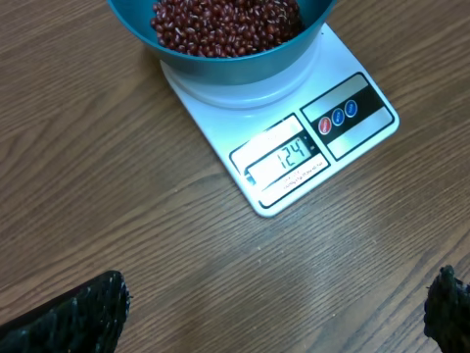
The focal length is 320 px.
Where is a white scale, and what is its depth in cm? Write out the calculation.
Pixel: (289, 126)
Endpoints: (211, 144), (349, 51)
Span in the image = √((349 - 211)² + (144 - 51)²) = 166 px
Real span ≈ 15.0 cm
Depth = focal length × real span / span in the image = 320 × 15.0 / 166 = 28.9 cm
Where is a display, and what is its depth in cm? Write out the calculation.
Pixel: (289, 156)
Endpoints: (253, 180), (305, 145)
Span in the image = √((305 - 253)² + (180 - 145)²) = 63 px
Real span ≈ 5.3 cm
Depth = focal length × real span / span in the image = 320 × 5.3 / 63 = 26.9 cm
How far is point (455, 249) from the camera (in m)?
0.27
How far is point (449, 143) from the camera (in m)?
0.29
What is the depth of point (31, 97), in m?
0.30
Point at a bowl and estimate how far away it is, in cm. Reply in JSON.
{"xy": [248, 69], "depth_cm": 21.4}
